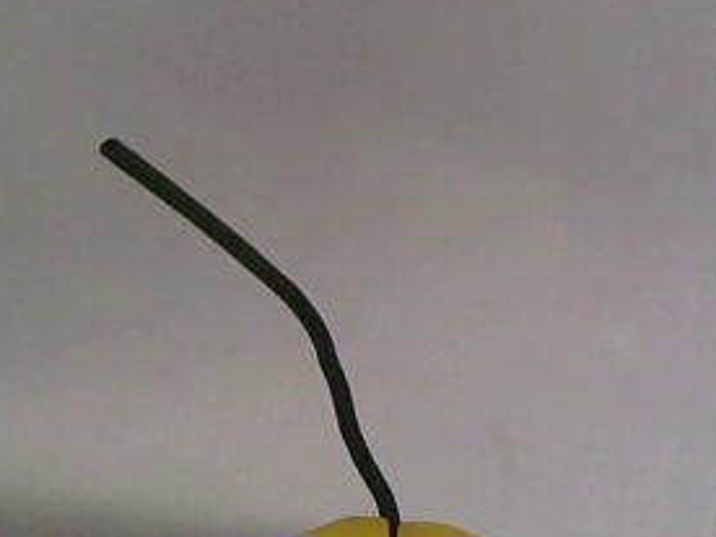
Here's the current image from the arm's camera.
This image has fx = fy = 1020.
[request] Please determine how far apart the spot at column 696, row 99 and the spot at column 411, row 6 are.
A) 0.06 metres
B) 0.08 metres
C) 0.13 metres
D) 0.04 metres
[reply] A
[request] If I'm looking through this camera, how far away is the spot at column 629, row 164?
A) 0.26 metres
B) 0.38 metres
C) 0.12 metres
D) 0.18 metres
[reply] D
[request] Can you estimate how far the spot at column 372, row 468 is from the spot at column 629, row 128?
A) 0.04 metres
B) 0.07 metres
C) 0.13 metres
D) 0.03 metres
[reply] B
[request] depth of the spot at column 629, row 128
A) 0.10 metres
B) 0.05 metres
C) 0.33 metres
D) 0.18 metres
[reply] D
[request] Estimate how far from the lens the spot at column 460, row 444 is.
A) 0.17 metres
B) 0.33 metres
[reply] A
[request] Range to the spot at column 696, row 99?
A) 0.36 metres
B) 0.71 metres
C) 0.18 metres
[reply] C
